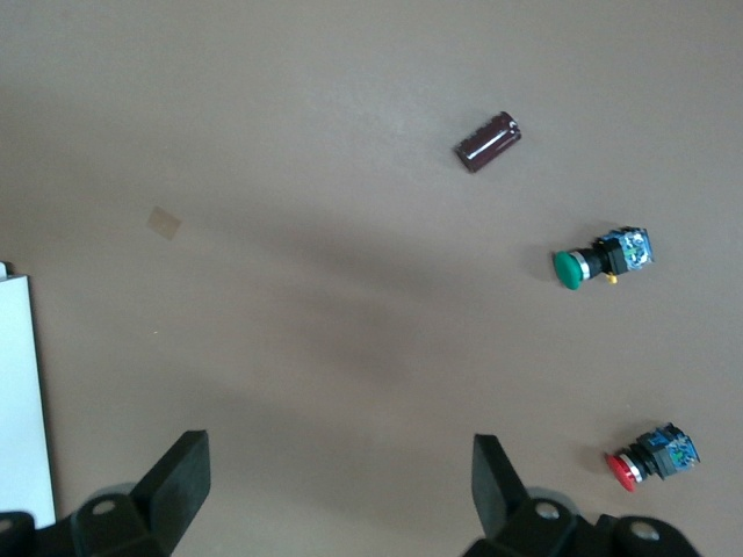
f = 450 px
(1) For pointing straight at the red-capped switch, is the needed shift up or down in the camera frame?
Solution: down
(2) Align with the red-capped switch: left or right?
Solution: right
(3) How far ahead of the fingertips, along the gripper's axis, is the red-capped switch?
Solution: 27.0 centimeters
